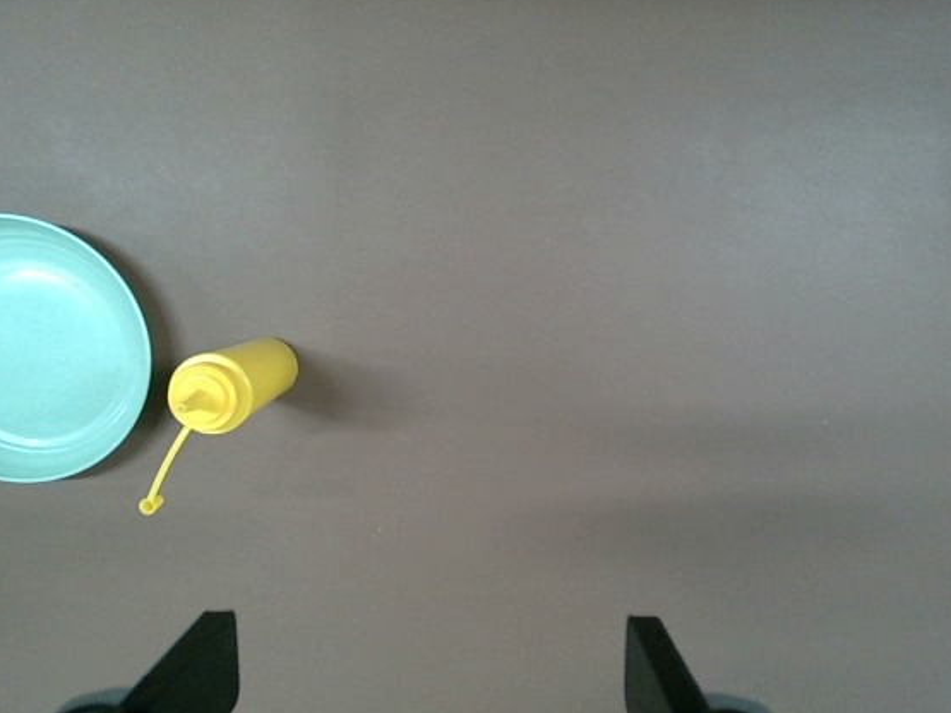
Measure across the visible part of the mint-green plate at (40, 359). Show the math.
True span ≈ 19.3 cm
Edge pixels: (39, 221), (39, 480)
Span in pixels = 480 - 221 = 259 px
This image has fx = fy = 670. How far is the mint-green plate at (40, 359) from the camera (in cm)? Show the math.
Depth = focal length × true span / span in pixels = 670 × 19.3 / 259 = 49.9 cm
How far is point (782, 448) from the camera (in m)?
0.553
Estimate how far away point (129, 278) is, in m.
0.503
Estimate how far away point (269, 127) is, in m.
0.491
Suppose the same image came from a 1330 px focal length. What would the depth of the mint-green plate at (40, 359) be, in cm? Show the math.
Depth = focal length × true span / span in pixels = 1330 × 19.3 / 259 = 99.1 cm
